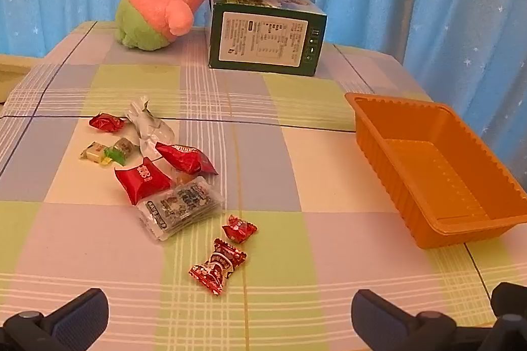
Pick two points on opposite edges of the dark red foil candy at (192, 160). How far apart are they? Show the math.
True size ≈ 7.0 cm
Edge pixels: (157, 149), (214, 168)
Size in pixels = √((214 − 157)² + (168 − 149)²) = 60 px
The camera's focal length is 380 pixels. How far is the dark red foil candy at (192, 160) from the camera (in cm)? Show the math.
Depth = focal length × true size ÷ size in pixels = 380 × 7.0 ÷ 60 = 44.3 cm
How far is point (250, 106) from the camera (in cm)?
57.4
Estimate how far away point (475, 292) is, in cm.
36.3
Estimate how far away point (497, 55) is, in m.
0.81
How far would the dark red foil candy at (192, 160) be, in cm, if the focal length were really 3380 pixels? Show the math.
Depth = focal length × true size ÷ size in pixels = 3380 × 7.0 ÷ 60 = 394.3 cm
